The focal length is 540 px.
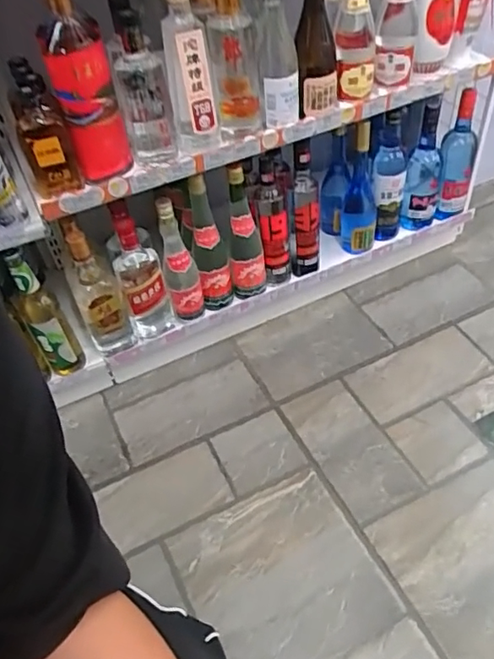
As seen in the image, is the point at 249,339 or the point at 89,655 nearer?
the point at 89,655

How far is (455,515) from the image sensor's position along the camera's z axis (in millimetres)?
874

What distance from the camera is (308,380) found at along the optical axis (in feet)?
3.65

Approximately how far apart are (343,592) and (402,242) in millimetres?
771

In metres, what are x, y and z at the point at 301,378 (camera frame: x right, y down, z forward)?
(0.115, 0.103, 1.115)

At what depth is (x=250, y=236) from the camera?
107.4 centimetres

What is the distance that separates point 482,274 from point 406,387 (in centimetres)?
43.1

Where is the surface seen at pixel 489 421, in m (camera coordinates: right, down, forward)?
(0.462, 0.175, 0.993)

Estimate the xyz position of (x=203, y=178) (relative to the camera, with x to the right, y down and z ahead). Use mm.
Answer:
(-78, -268, 993)

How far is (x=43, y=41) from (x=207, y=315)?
54.7 centimetres

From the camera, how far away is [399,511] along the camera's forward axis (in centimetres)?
88.9

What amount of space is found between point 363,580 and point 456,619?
0.476 ft

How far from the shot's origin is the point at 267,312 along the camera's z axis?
1189 millimetres

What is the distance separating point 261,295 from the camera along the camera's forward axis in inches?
45.43

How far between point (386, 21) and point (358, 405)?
28.36 inches

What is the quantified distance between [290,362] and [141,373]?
0.32 m

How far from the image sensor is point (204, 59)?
0.85 meters

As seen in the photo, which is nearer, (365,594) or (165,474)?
(365,594)

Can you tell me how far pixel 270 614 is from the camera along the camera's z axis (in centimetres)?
79.4

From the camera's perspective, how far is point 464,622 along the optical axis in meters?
0.76

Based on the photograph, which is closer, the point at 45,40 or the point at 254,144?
the point at 45,40

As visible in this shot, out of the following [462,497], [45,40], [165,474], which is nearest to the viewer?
[45,40]

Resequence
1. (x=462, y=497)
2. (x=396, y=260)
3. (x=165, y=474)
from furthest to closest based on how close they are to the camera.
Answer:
(x=396, y=260), (x=165, y=474), (x=462, y=497)
